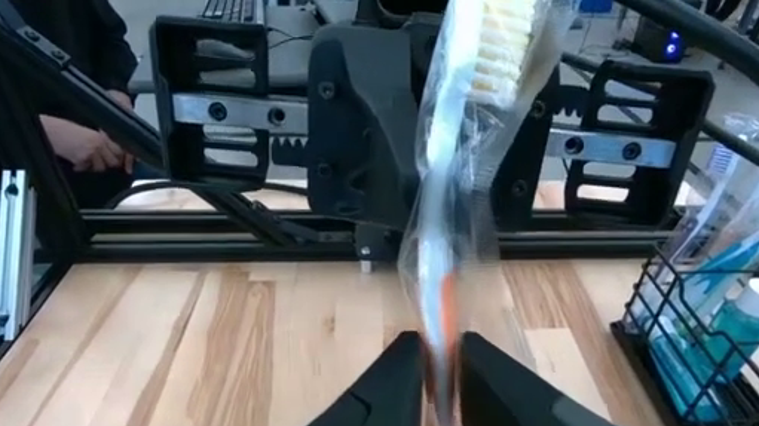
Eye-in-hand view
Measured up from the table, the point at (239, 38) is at 0.277 m.
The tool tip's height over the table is 0.238 m.
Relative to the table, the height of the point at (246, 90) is 0.261 m.
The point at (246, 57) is 0.271 m above the table.
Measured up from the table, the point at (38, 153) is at 0.120 m.
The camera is 0.321 m above the table.
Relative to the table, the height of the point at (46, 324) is 0.000 m.
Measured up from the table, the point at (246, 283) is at 0.000 m.
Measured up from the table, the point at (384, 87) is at 0.275 m.
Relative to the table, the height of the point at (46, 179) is 0.095 m.
